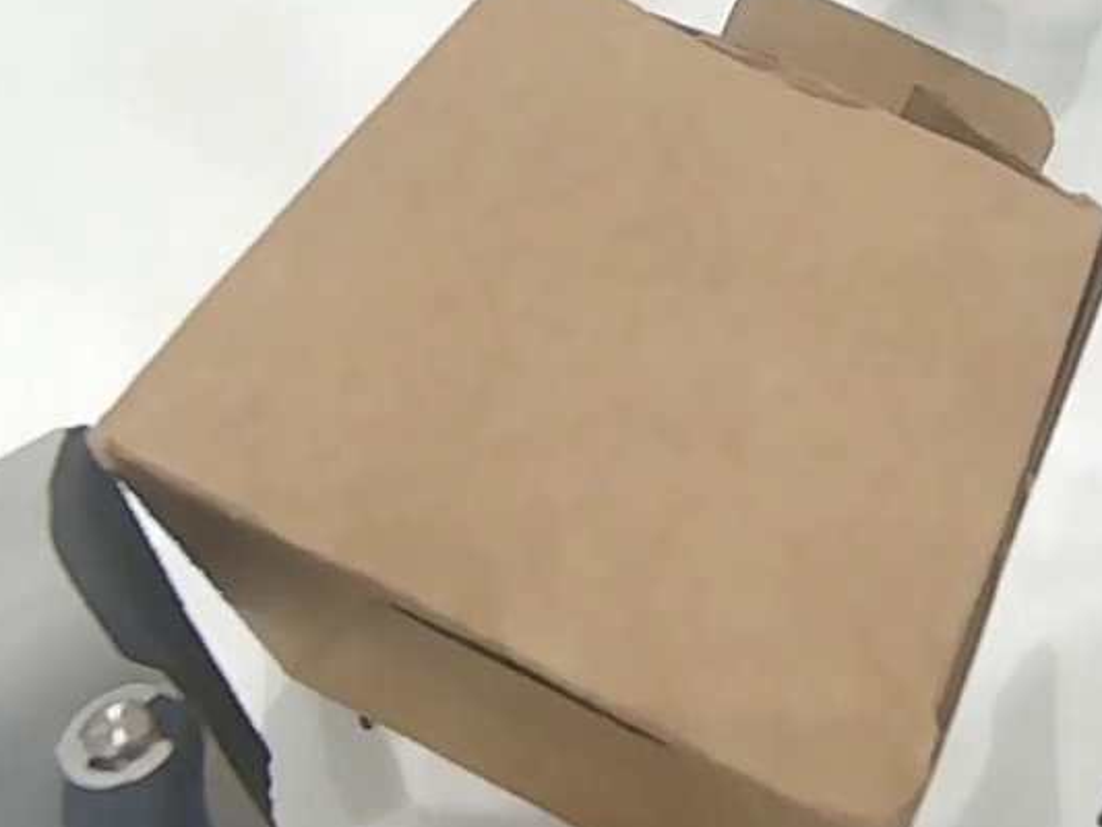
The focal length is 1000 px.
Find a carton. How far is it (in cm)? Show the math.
Position in the image: (627, 431)
Opposite edges: (298, 194), (1001, 570)
Apparent size = √((1001 − 298)² + (570 − 194)²) = 797 px
Physical size ≈ 7.9 cm
Depth = focal length × physical size ÷ apparent size = 1000 × 7.9 ÷ 797 = 9.9 cm
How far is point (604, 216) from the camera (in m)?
0.104
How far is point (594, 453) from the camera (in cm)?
9.1
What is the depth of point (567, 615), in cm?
8.4
